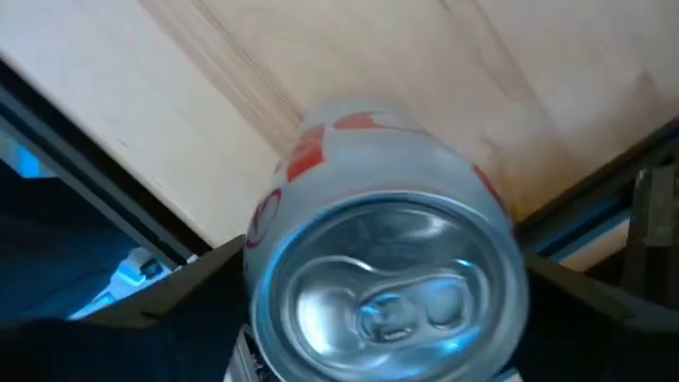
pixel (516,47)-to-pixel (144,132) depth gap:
1.2 inches.
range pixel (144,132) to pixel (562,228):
8.9 inches.
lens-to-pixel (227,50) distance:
6.6 inches.
